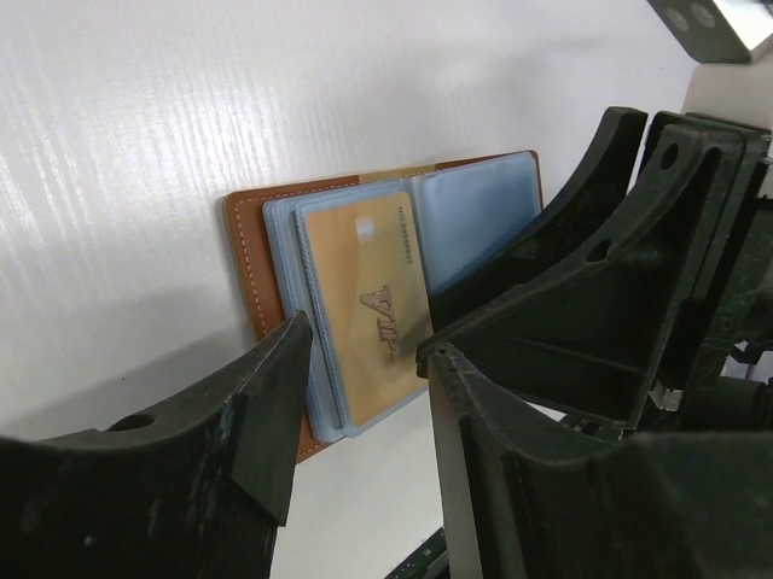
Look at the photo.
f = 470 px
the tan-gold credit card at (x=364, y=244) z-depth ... 7.3 in
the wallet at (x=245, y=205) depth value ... 6.5 in
